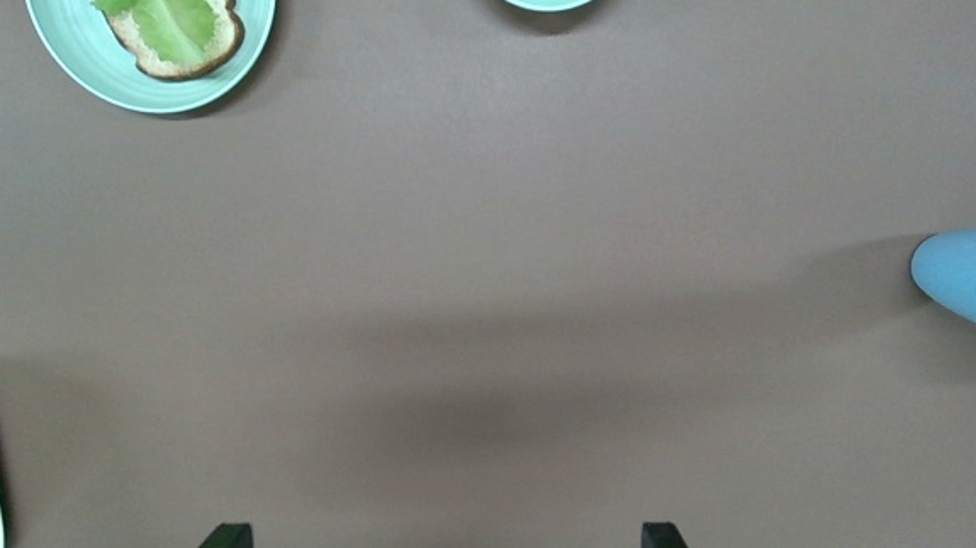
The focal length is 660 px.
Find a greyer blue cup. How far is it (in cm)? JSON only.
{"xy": [963, 268], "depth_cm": 48.2}
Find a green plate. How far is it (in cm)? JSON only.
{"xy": [75, 34], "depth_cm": 52.9}
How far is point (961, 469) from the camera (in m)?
0.59
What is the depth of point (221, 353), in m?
0.59
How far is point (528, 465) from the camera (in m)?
0.60
